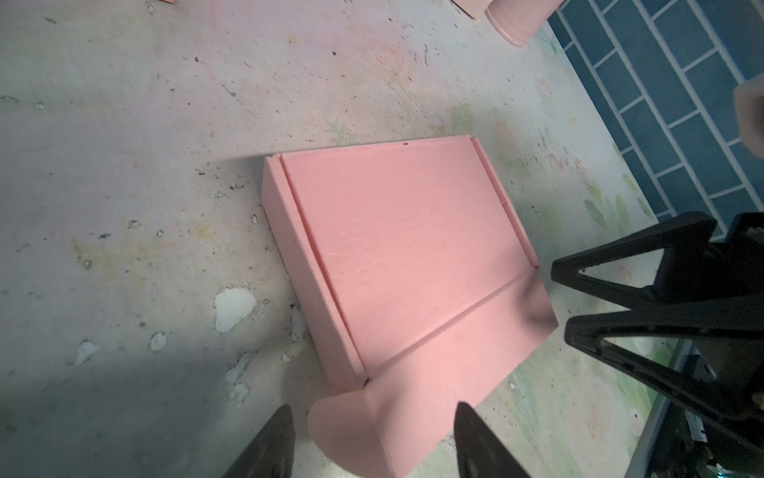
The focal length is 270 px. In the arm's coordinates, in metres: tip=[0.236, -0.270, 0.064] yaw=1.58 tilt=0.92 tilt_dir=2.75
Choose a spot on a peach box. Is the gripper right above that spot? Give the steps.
Peach box: pixel (412, 263)
Where the gripper would land: (344, 409)
Error right in the picture ≈ 0.032 m
Error up in the picture ≈ 0.063 m
Picture right, in the arm's axes = (cos(yaw), sin(yaw)) = (cos(1.58), sin(1.58)) = (-0.009, 1.000)
Picture up, in the arm's axes = (-sin(yaw), cos(yaw)) = (-1.000, -0.009)
Move = error right × picture right + error up × picture up = 0.032 × (-0.009, 1.000) + 0.063 × (-1.000, -0.009) = (-0.063, 0.031) m
New position = tip + move = (0.236, -0.270) + (-0.063, 0.031) = (0.173, -0.239) m
Distance to move = √((-0.063)² + 0.031²) = 0.070 m
Lined up (within 0.02 m)? 0.070 ≥ 0.02, so no
